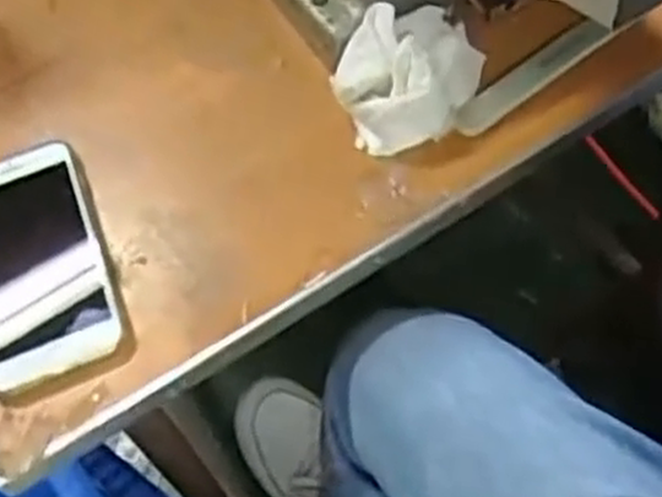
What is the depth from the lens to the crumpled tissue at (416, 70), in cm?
59.0
